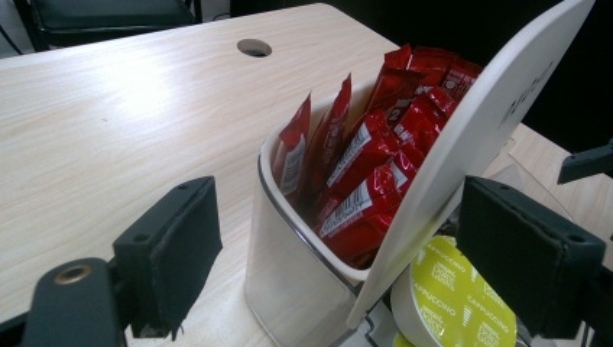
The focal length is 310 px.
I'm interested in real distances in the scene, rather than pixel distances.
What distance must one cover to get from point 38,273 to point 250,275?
0.14m

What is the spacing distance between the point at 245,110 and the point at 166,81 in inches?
3.76

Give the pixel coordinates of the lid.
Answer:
(469,136)

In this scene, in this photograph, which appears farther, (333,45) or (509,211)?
(333,45)

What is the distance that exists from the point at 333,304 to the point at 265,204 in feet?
0.15

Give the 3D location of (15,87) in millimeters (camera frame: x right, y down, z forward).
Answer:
(-280, -83, 300)

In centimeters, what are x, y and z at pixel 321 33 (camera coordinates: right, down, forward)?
(2.5, -23.2, 52.0)

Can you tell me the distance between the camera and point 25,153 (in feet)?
0.84

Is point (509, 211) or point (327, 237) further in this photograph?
point (327, 237)

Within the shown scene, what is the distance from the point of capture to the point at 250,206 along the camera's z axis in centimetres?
27.3

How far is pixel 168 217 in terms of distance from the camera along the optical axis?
0.235 feet

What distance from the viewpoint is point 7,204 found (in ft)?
0.75

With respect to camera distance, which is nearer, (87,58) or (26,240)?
(26,240)

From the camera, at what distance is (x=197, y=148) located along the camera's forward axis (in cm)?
30.1

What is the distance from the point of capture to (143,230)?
2.61 inches

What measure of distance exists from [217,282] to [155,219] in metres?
0.17

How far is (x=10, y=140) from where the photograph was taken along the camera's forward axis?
262mm

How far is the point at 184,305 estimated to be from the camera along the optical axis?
0.07 metres
